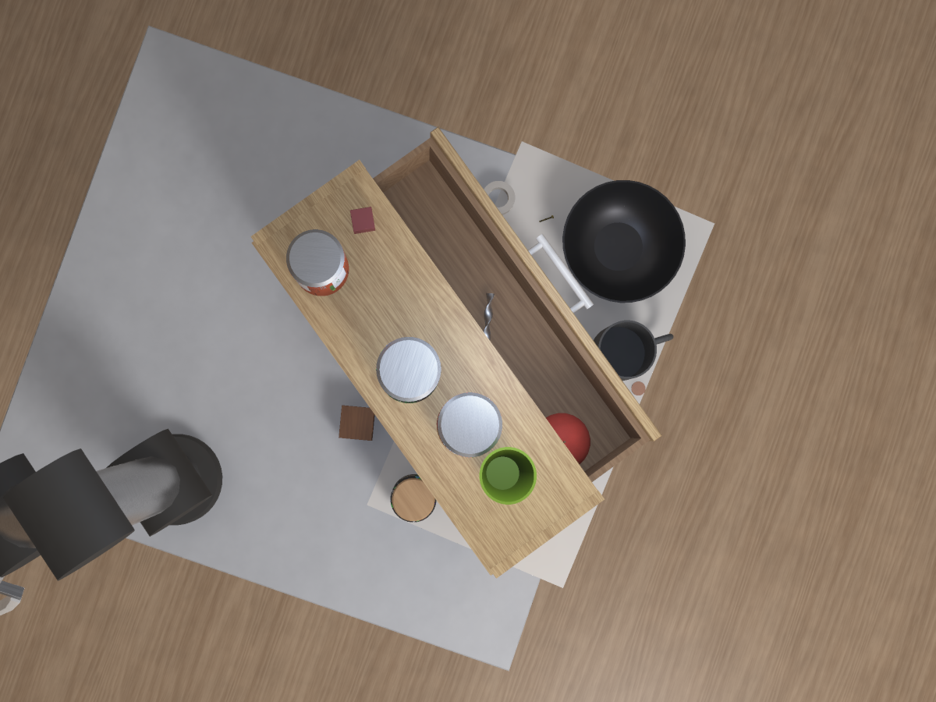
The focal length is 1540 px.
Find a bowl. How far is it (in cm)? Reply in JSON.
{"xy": [624, 241], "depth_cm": 245.7}
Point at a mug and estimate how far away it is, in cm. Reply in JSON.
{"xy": [629, 348], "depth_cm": 244.8}
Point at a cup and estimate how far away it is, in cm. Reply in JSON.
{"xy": [508, 475], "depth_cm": 185.3}
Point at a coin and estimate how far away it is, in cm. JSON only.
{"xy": [638, 388], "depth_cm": 244.7}
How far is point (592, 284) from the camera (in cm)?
242.6
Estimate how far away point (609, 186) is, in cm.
240.6
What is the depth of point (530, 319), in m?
2.007
